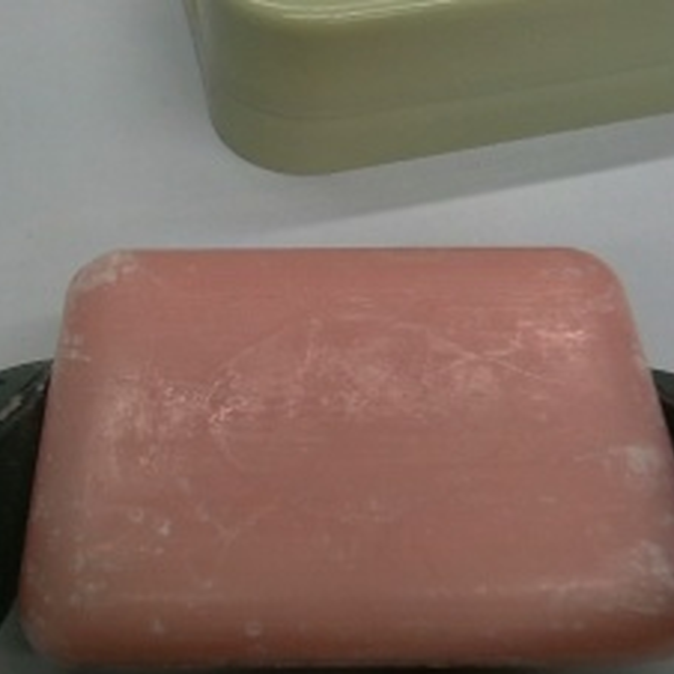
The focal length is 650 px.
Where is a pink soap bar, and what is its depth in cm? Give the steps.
Position in the image: (362, 475)
Endpoints: (40, 457), (672, 457)
Span in pixels = 672 - 40 = 632 px
Physical span ≈ 6.7 cm
Depth = focal length · physical span / span in pixels = 650 · 6.7 / 632 = 6.9 cm
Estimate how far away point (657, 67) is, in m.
0.124
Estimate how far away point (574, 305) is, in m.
0.074
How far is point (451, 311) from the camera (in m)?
0.073
